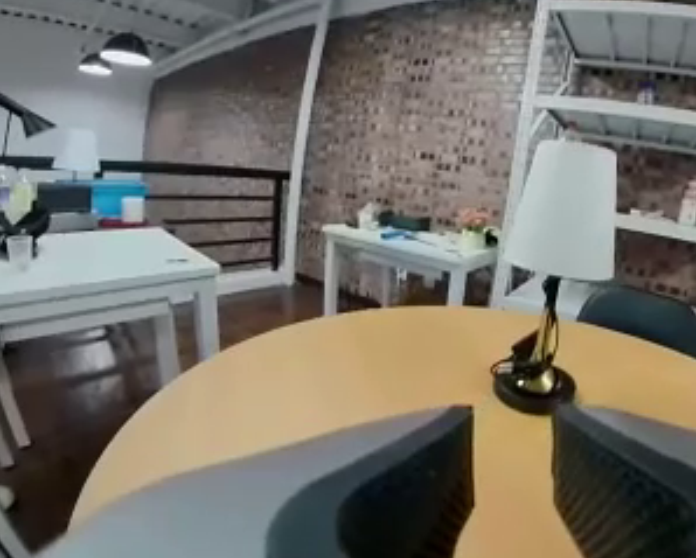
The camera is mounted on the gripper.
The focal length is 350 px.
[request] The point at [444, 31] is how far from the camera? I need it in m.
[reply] 2.02
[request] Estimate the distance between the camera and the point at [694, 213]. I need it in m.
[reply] 0.89
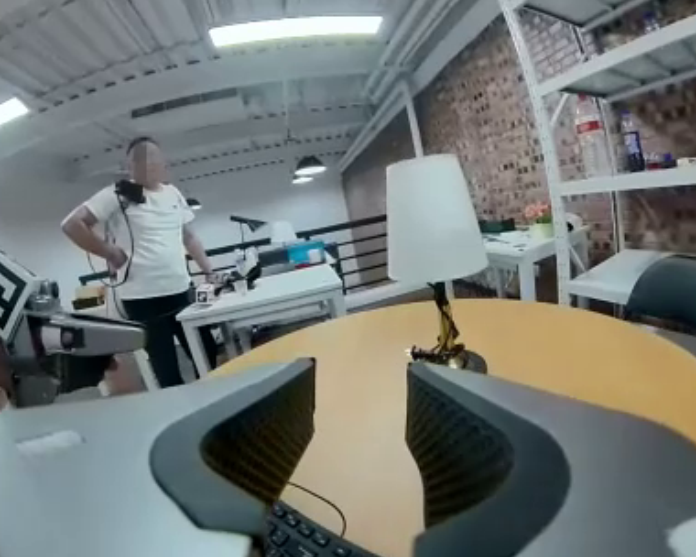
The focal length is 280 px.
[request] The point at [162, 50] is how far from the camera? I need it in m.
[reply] 1.80
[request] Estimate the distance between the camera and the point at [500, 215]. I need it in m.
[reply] 2.12
